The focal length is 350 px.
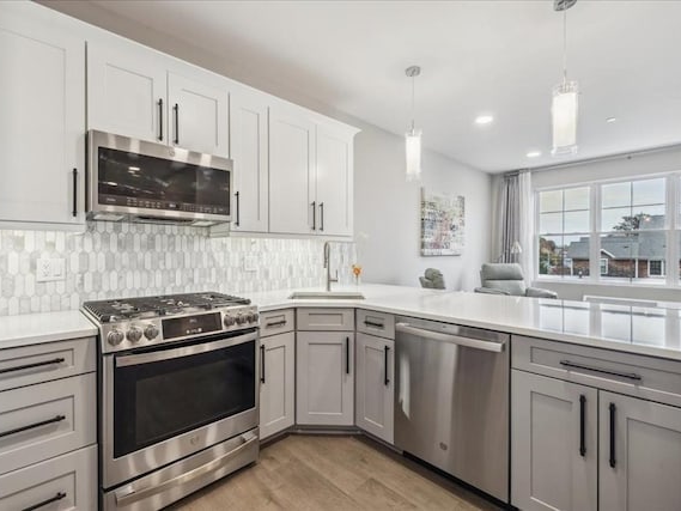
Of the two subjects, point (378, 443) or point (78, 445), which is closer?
point (78, 445)

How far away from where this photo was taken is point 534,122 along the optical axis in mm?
3993

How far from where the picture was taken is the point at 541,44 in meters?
2.48

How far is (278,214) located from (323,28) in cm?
124

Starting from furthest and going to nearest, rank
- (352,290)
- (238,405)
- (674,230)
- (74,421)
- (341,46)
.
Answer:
(674,230), (352,290), (341,46), (238,405), (74,421)

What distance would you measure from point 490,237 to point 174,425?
6.21 metres

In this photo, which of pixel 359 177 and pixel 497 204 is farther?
pixel 497 204

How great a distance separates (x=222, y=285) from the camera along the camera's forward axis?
2555 mm

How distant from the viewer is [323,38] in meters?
2.35

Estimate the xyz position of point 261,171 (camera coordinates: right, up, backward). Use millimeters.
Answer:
(-557, 587, -2442)

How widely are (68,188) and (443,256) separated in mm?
4632

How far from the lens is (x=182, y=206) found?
1972 mm

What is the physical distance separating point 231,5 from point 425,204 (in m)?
3.43

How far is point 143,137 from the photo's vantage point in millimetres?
1863

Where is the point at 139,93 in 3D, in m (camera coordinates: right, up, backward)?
(-1.09, 0.87, -1.85)

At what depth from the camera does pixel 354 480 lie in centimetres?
191

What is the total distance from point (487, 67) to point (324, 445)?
301 centimetres

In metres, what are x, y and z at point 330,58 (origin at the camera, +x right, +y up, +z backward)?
(-0.07, 1.46, -2.59)

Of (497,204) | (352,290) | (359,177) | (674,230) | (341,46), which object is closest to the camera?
(341,46)

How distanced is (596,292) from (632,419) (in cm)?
534

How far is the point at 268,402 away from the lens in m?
2.17

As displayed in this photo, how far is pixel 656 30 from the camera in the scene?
2345 mm
